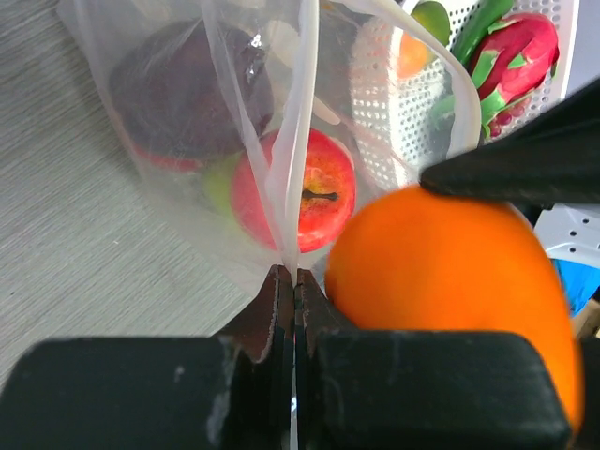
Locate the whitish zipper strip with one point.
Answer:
(302,141)

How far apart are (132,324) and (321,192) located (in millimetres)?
237

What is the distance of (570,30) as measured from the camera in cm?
46.9

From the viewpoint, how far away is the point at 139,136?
301 millimetres

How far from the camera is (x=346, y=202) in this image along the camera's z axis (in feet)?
0.748

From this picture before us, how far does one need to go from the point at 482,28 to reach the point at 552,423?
543 mm

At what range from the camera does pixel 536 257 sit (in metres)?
0.089

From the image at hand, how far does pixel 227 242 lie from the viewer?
1.190 feet

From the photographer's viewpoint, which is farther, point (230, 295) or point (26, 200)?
point (230, 295)

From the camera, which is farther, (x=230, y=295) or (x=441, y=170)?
(x=230, y=295)

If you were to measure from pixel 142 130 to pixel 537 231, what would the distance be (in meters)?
0.432

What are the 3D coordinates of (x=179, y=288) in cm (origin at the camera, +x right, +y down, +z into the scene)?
(-11.8, 6.0, 35.9)

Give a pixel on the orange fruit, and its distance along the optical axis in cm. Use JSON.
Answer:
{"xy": [450, 282], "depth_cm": 8.5}

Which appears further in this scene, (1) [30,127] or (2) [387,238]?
(1) [30,127]

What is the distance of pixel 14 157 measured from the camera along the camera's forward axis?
0.845ft

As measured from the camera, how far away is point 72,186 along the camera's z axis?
0.282 metres

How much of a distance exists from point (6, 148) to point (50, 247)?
0.257ft

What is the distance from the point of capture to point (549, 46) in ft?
1.419

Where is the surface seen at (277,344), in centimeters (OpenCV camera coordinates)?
(-0.5, 2.3, 7.4)
